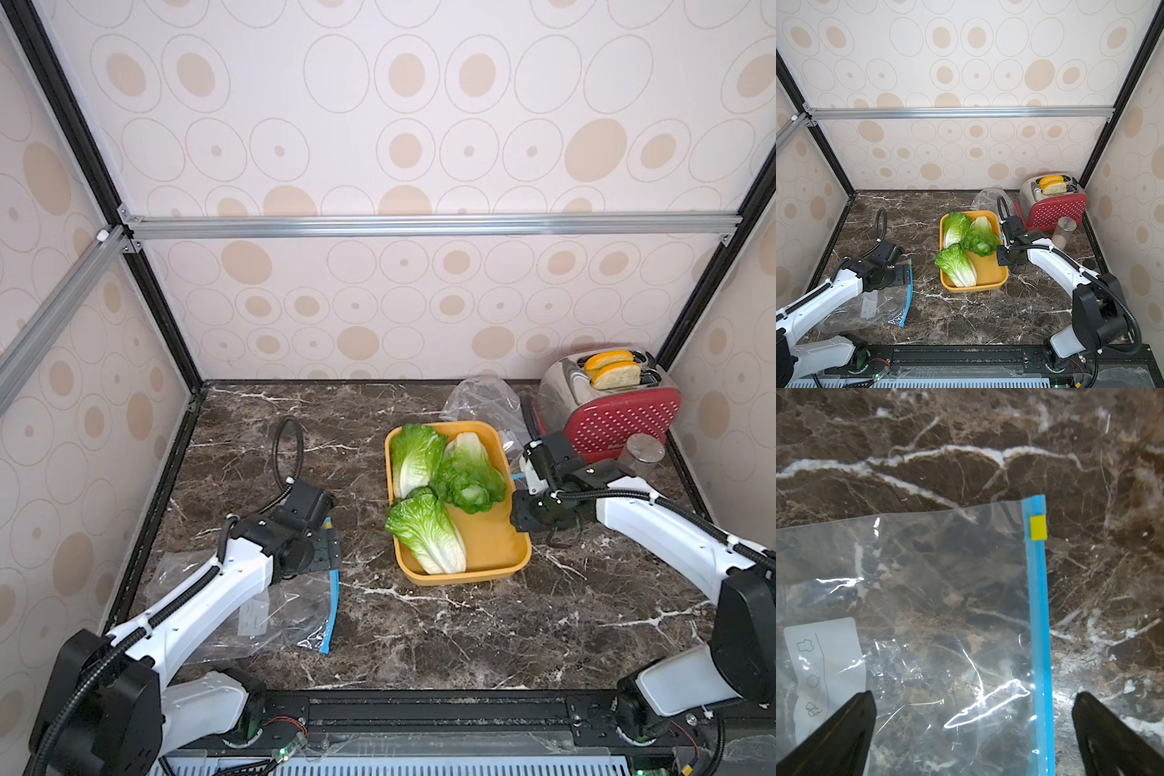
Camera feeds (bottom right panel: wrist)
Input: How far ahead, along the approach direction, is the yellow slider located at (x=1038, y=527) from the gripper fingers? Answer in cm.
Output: It's 7.0 centimetres.
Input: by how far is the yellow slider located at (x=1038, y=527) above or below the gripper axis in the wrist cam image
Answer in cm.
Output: 5.6 centimetres up in the tool frame.
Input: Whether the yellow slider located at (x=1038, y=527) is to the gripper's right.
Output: Yes
